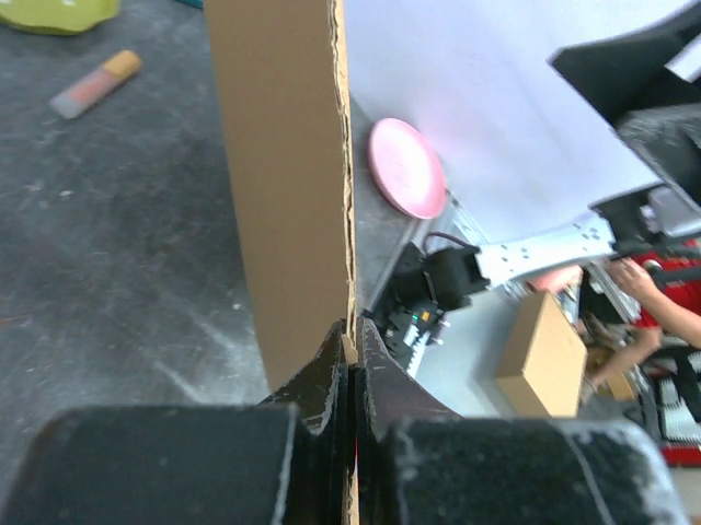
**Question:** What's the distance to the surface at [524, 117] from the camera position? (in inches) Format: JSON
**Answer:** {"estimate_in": 29.0}

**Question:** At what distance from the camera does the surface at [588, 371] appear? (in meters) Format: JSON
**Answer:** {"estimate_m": 2.794}

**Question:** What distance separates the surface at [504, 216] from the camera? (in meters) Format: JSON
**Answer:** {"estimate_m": 0.896}

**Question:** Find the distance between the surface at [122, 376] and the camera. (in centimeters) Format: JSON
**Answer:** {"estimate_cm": 39.7}

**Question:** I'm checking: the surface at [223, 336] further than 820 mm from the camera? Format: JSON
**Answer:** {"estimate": false}

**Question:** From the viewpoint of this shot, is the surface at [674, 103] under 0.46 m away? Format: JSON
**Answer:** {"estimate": true}

